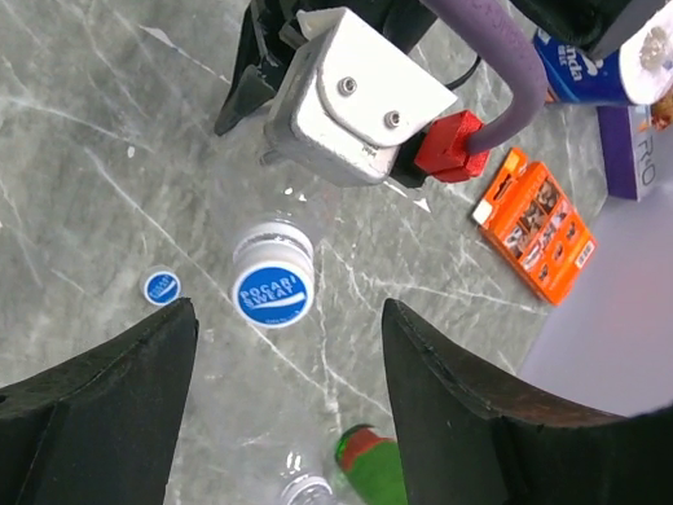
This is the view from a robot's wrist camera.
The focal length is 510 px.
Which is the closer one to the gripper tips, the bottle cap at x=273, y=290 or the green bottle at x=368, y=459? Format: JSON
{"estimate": "bottle cap"}
